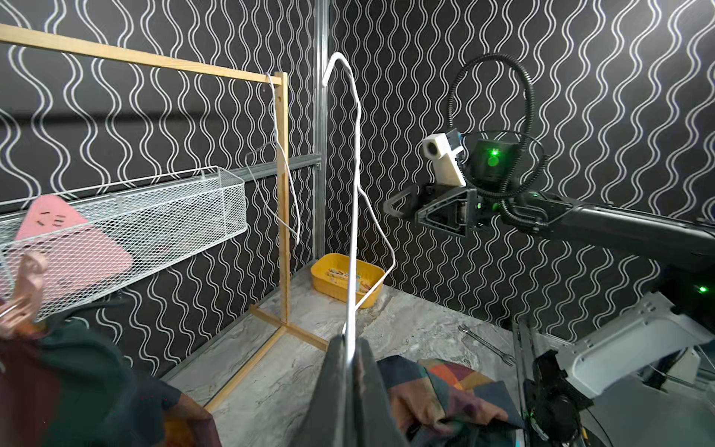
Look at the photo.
In this image, the depth of the spot at (x=607, y=152) is roughly 0.561m.
Of the spot at (x=300, y=267) and the spot at (x=361, y=127), the one farther from the camera is the spot at (x=300, y=267).
The camera's distance to the spot at (x=308, y=330) comes out to 0.700m.
The spot at (x=550, y=227) appears at a camera distance of 0.374m.
The camera's distance to the spot at (x=270, y=199) comes out to 0.797m.
